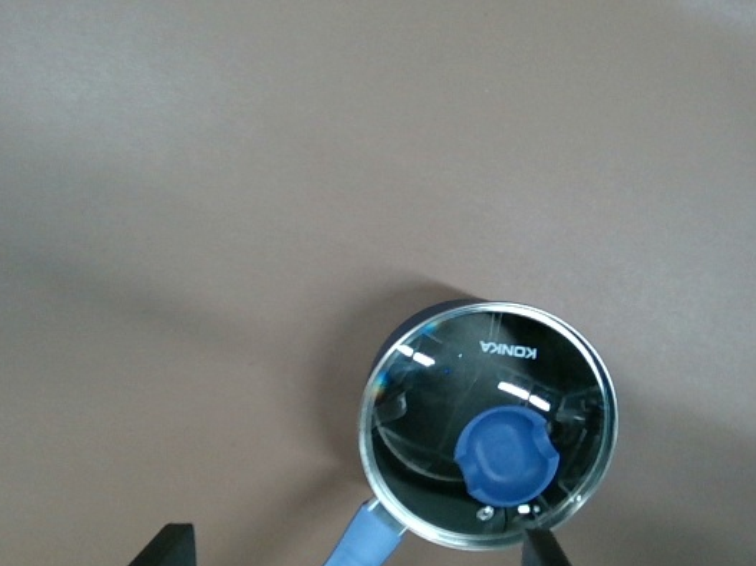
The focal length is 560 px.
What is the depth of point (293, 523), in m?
0.460
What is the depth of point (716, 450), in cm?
46.8
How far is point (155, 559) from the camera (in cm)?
12.9
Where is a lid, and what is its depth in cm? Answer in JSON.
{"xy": [487, 421], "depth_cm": 31.5}
